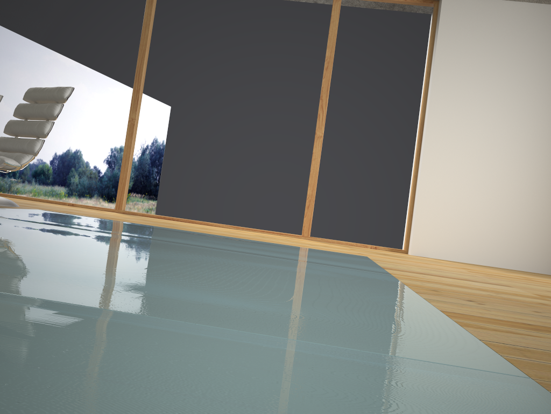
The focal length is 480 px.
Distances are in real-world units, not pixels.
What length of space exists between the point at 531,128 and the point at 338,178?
1803 mm

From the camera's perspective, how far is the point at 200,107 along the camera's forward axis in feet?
15.6

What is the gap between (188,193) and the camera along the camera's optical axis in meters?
4.73

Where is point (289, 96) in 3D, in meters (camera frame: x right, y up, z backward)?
(0.14, 0.94, -4.69)

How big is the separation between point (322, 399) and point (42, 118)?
378 centimetres

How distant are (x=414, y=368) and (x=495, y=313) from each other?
0.85 metres

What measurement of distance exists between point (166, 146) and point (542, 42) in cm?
367

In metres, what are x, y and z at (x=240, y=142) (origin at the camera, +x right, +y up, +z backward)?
(-0.35, 0.50, -4.71)

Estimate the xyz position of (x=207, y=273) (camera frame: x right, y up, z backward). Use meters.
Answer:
(-0.21, -0.25, -1.45)

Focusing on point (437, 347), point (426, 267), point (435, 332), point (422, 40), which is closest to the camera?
point (437, 347)

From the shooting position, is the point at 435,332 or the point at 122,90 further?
the point at 122,90

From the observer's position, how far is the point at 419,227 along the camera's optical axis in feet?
14.3

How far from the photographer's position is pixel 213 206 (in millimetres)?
4700

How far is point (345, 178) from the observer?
15.1ft

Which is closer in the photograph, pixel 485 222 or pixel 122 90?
pixel 485 222

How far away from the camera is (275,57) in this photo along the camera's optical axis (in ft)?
15.5

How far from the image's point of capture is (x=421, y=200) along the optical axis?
438cm

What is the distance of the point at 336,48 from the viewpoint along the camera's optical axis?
4682 millimetres

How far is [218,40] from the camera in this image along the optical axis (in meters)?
4.79

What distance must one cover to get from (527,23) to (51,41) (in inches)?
184

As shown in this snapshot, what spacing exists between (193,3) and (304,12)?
3.72 ft

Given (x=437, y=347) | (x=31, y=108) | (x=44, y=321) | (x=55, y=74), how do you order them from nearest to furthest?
1. (x=44, y=321)
2. (x=437, y=347)
3. (x=31, y=108)
4. (x=55, y=74)

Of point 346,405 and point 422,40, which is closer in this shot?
point 346,405
